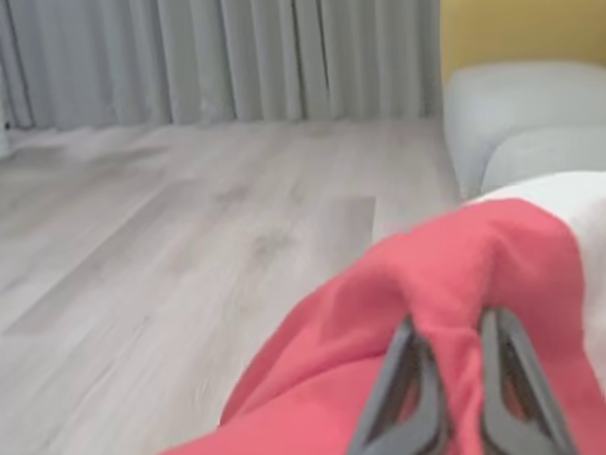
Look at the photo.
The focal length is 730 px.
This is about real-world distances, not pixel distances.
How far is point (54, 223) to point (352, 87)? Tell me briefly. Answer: Looks like 176 cm.
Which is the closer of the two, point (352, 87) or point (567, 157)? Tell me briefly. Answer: Point (567, 157) is the nearer one.
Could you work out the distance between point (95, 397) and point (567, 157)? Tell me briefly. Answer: Just about 91 cm.
